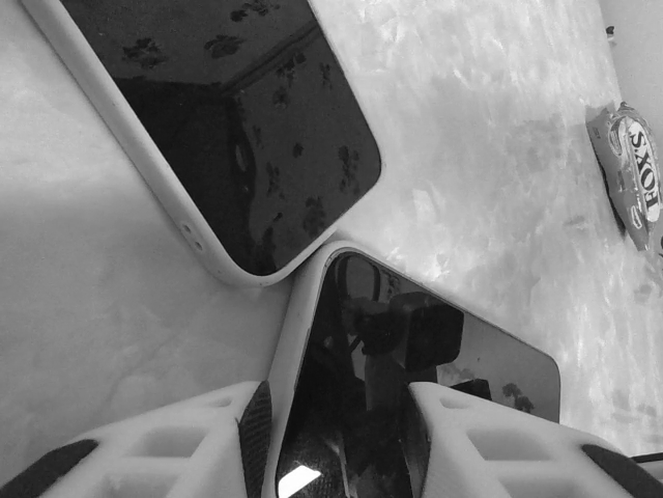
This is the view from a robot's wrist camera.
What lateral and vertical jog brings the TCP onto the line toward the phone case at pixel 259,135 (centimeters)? 2.0 cm to the left, 4.7 cm up
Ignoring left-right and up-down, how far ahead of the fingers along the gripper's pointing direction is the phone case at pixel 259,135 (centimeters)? About 3.6 cm
